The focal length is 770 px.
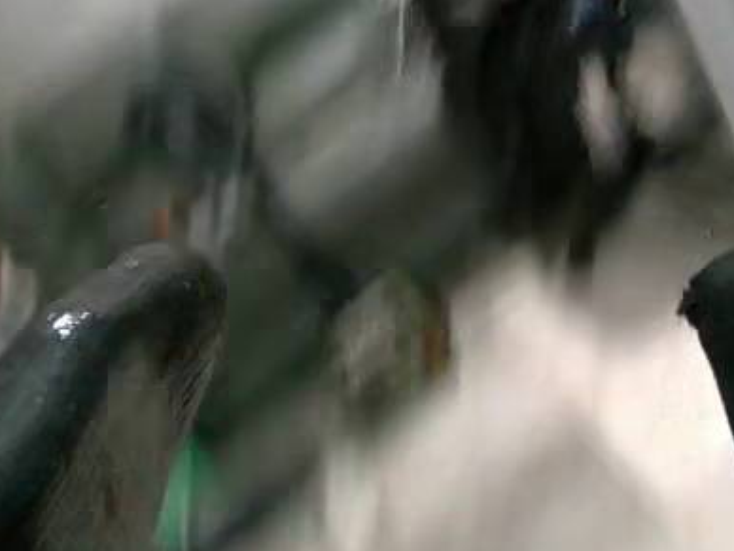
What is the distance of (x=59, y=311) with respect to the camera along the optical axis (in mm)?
79

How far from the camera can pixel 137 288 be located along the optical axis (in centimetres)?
8.4

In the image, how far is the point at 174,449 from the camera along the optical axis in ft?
0.309

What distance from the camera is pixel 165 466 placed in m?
0.090

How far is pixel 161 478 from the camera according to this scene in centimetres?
8.9

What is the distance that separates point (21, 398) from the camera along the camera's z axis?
0.218ft

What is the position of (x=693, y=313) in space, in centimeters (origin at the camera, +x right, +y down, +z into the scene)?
(4.3, 0.5, 9.8)

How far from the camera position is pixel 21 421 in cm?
6.4

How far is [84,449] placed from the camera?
67 millimetres

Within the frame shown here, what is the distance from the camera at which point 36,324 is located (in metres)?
0.077
